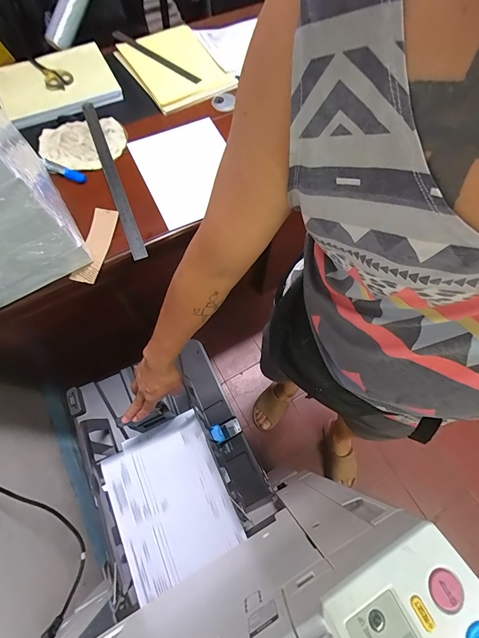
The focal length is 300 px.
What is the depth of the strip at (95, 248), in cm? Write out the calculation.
Endpoints: (109, 209), (81, 282)
Actual size ≈ 15.6 cm
Size in the image = √((109 − 81)² + (282 − 209)²) = 78 px
Distance from the camera = focal length × actual size / size in the image = 300 × 15.6 / 78 = 60.0 cm
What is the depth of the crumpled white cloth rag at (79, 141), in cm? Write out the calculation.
Endpoints: (38, 151), (127, 140)
Actual size ≈ 20.5 cm
Size in the image = √((127 − 38)² + (151 − 140)²) = 90 px
Distance from the camera = focal length × actual size / size in the image = 300 × 20.5 / 90 = 68.3 cm
